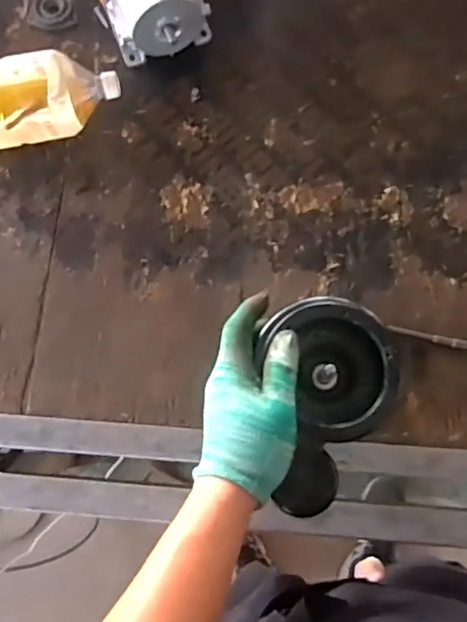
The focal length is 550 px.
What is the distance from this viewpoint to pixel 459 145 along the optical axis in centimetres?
68.6

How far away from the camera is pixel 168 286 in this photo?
656 mm

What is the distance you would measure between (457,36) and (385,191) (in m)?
0.25

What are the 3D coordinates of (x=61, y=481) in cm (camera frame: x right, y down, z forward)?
(-18.2, 18.0, 59.6)

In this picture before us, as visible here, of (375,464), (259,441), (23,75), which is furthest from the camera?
(23,75)

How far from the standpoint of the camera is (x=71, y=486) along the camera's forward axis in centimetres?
59.2

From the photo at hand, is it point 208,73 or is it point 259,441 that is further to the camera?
point 208,73

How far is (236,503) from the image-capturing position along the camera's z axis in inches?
15.63

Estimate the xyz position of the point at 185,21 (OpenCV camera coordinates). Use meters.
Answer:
(-0.058, -0.350, 0.653)

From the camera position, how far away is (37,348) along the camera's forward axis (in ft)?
2.12

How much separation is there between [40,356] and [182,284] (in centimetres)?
18.4

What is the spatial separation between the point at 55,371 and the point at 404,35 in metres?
0.62

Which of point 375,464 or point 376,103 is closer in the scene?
point 375,464

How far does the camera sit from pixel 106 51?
28.37 inches

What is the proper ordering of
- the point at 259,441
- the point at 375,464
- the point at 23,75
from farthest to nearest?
the point at 23,75 > the point at 375,464 > the point at 259,441

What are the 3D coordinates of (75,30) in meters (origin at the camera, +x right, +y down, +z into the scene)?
(-0.213, -0.380, 0.731)

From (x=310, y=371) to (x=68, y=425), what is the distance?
0.28 m

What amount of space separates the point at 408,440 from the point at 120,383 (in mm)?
322

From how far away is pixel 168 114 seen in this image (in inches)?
27.52

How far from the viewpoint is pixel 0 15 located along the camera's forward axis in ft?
2.42

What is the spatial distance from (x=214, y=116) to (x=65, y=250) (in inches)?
9.97

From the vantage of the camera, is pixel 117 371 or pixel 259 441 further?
pixel 117 371

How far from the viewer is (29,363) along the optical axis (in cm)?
64.3
